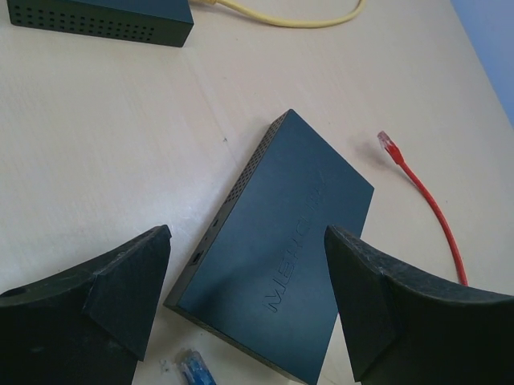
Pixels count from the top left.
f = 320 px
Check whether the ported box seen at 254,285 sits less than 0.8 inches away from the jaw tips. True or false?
False.
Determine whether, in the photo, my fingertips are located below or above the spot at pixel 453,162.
Below.
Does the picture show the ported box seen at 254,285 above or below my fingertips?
Below.
